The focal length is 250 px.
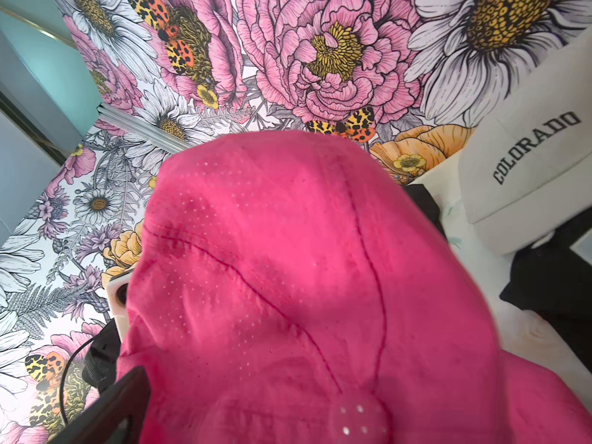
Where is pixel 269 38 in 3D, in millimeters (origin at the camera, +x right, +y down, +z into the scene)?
(-50, -306, 454)

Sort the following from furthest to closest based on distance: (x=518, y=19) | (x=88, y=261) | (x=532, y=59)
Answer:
(x=88, y=261)
(x=532, y=59)
(x=518, y=19)

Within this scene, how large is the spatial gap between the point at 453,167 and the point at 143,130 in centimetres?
85.6

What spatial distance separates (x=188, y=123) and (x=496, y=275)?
2.484 feet

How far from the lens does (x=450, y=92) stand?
452 millimetres

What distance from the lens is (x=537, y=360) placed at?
26.7 cm

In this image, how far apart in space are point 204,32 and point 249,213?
0.537m

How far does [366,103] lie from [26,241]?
36.17 inches

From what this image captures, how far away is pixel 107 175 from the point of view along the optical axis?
0.714m

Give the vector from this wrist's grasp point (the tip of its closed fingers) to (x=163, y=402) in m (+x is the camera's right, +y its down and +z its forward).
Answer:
(-0.046, 0.017, 0.004)

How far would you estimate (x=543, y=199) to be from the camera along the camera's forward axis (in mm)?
294

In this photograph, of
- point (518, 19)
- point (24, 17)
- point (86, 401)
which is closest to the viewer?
point (518, 19)

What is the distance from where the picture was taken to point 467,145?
0.360 metres

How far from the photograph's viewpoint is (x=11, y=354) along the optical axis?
525 millimetres

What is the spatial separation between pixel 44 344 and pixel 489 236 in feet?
3.093

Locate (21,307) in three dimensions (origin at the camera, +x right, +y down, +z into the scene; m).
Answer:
(-0.711, 0.205, 0.557)

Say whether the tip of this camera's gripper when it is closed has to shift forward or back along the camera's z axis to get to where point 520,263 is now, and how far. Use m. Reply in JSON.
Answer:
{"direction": "forward", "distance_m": 0.183}

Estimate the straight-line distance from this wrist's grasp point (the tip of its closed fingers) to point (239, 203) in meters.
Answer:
0.062

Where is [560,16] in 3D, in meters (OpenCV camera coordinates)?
(0.316, -0.231, 0.350)

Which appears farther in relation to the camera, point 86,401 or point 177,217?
point 86,401

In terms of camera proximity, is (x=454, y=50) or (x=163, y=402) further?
(x=454, y=50)

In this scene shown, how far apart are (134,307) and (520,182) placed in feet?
1.320

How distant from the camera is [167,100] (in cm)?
66.1

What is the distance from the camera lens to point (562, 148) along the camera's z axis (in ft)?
0.973

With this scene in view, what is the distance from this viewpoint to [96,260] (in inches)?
25.14

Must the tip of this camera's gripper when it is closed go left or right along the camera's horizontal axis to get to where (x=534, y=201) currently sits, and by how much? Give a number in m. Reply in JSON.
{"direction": "right", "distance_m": 0.267}
